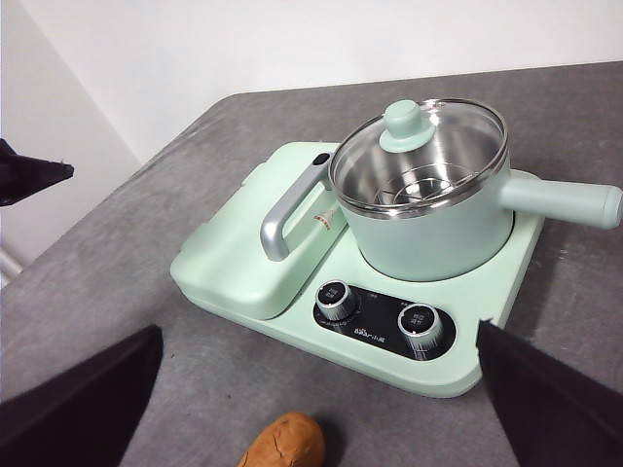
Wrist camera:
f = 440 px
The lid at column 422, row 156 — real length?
About 0.156 m
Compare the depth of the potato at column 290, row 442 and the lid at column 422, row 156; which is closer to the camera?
The potato
